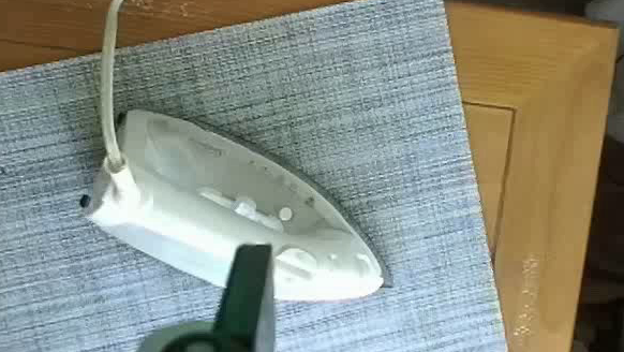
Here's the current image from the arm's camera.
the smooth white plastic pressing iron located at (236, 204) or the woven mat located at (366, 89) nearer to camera The smooth white plastic pressing iron.
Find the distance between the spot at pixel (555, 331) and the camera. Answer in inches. About 26.8 in.
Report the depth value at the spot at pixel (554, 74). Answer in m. About 0.659 m.
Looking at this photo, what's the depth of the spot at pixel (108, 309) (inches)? About 25.9 in.
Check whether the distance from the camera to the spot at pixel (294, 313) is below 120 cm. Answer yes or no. Yes.
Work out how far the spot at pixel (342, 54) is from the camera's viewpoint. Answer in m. About 0.643 m.
